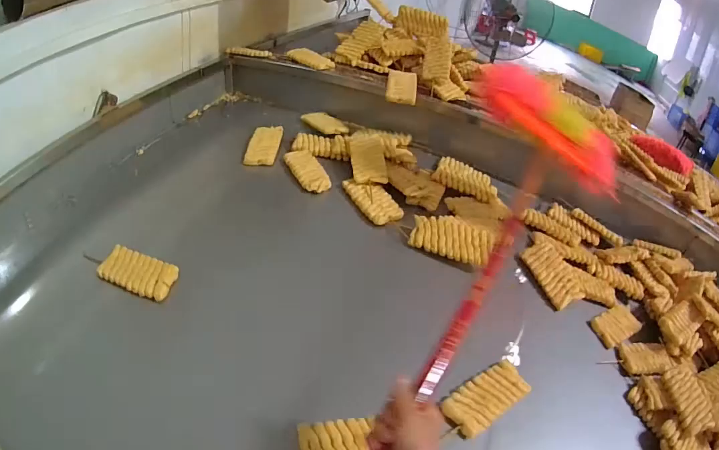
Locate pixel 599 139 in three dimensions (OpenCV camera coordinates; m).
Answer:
(0.472, -0.181, 0.701)

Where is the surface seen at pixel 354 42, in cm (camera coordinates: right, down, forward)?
(-0.7, -55.8, 117.3)

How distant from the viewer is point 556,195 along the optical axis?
108.4 centimetres

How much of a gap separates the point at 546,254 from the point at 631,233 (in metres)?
0.444

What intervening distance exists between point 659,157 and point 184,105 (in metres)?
1.620

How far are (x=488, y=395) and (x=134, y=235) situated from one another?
3.004 ft

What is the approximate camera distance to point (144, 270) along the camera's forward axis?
0.646m

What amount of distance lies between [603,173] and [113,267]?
0.938 m

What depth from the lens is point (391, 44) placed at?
114.2 cm

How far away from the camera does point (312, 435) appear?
0.476m

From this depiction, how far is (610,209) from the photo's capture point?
1047 mm

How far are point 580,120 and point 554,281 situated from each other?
1.115ft

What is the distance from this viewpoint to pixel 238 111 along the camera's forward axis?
1224 mm

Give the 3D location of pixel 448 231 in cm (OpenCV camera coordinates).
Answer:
(17.9, 1.1, 82.0)

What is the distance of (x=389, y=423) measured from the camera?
0.355 meters

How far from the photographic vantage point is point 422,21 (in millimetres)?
1141

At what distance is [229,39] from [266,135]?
45.7 cm

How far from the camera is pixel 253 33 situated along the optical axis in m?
1.292
